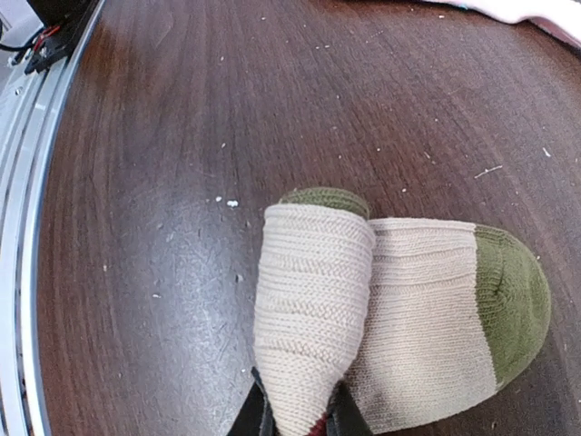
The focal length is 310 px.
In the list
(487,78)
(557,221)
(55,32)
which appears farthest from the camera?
(55,32)

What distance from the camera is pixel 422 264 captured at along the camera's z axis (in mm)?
106

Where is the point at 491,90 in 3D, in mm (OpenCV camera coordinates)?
(112, -71, 141)

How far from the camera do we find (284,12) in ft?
0.61

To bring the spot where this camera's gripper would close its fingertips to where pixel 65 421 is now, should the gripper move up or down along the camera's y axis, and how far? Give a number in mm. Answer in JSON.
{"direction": "down", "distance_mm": 44}

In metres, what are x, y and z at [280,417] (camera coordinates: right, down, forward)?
(-0.004, 0.048, 0.062)

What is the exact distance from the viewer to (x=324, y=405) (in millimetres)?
66

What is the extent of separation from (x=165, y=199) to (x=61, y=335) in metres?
0.09

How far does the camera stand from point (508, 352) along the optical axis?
90 mm

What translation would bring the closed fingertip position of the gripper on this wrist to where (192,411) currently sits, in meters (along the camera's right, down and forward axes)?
(-0.041, 0.021, 0.006)

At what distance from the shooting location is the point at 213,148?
5.63 inches

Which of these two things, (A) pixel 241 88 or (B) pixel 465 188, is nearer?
(B) pixel 465 188

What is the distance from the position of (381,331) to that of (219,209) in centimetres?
8.2

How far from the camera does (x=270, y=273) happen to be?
82 millimetres

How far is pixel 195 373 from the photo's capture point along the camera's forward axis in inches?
4.09

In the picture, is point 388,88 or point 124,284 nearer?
point 124,284

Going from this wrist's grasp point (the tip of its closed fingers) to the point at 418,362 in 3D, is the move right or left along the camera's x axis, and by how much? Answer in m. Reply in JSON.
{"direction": "right", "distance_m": 0.042}

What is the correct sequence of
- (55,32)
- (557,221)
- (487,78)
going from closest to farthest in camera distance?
(557,221)
(487,78)
(55,32)

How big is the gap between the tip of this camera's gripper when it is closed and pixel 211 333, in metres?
0.04

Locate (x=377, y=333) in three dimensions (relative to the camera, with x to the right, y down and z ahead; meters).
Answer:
(0.028, 0.040, 0.098)

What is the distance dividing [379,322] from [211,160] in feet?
0.33

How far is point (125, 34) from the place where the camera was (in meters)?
0.21

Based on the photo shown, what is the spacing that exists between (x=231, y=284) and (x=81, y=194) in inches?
4.21

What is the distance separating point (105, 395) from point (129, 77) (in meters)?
0.20

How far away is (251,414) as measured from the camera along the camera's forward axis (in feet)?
0.21

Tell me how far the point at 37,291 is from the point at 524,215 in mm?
248

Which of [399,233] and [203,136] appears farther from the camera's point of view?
[203,136]
